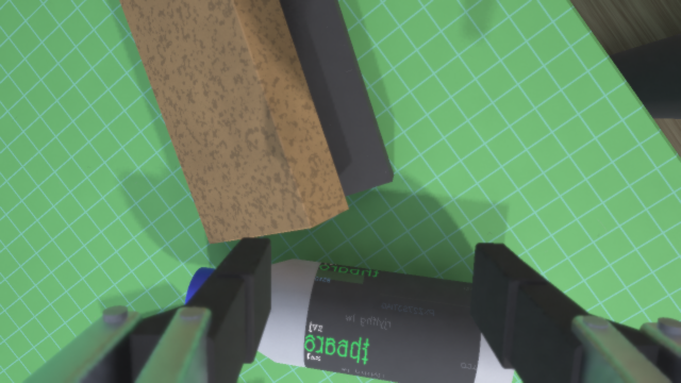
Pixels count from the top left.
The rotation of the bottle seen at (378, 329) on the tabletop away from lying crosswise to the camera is 5 degrees.
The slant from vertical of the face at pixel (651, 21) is 0 degrees.
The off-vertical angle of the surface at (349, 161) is 90 degrees.
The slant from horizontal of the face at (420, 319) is 34 degrees.
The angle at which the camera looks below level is 78 degrees.
